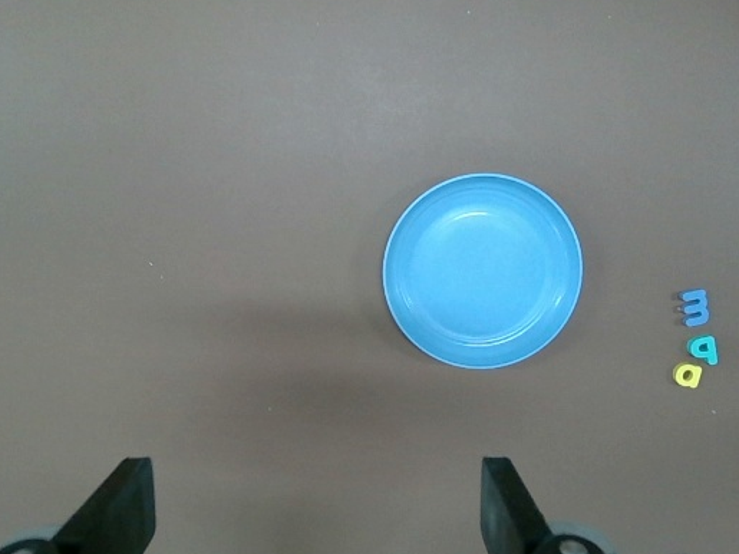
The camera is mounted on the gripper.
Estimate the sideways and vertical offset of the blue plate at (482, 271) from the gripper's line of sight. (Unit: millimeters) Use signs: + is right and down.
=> (140, -15)
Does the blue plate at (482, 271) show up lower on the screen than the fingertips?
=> no
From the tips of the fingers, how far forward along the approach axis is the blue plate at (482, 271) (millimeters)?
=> 406
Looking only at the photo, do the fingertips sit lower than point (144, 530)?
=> no
